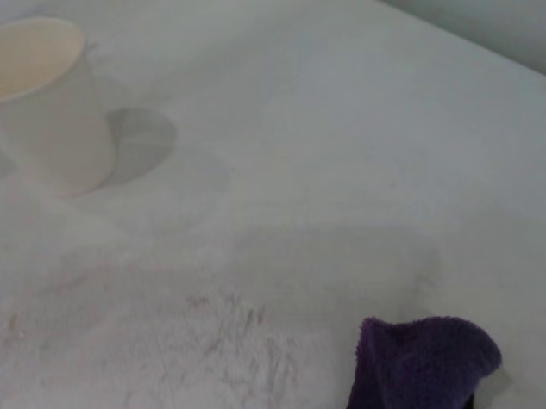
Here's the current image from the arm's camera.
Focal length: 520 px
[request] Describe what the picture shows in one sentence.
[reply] A slightly blurry view of a scuffed whitish surface with a pale cup at the upper left and a fuzzy dark purple item at the lower right.
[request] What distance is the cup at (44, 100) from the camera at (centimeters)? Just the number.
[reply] 28.5
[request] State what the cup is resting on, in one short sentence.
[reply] The cup is on a whitish, marked surface that looks like a tabletop.
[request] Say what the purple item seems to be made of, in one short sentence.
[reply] It seems to be made of soft, fuzzy fabric.
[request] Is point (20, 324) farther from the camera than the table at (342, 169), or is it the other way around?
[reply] table at (342, 169)
